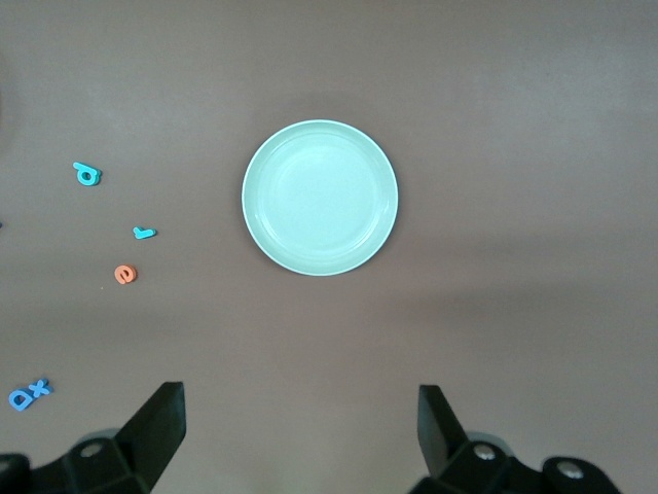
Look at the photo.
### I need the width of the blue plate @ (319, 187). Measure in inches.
In reality, the blue plate @ (319, 187) is 7.8 in wide.

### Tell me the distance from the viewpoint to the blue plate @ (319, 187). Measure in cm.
In this image, the depth of the blue plate @ (319, 187) is roughly 52.5 cm.

